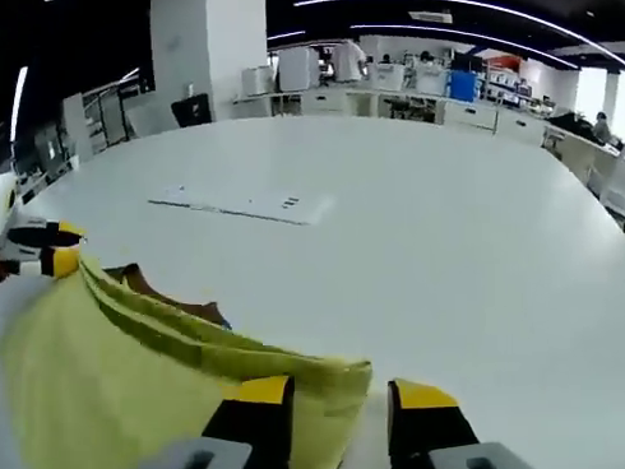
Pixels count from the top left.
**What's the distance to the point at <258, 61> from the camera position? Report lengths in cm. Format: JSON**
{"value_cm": 248.6}

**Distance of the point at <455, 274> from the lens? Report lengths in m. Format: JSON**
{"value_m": 0.182}

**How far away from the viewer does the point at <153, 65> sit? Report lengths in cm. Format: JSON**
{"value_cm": 213.8}

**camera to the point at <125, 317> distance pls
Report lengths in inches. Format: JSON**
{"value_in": 5.9}

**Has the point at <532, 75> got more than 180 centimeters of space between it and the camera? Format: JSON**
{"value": true}

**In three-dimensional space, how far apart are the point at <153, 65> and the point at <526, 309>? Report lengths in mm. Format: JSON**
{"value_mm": 3384}

